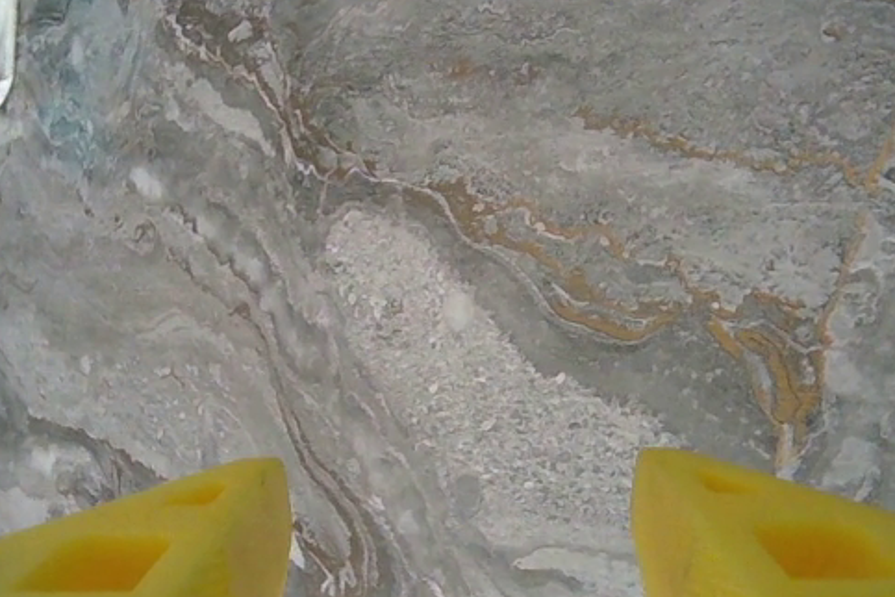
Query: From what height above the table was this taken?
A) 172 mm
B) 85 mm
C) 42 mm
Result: A
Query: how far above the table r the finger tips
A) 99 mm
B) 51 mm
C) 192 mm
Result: A
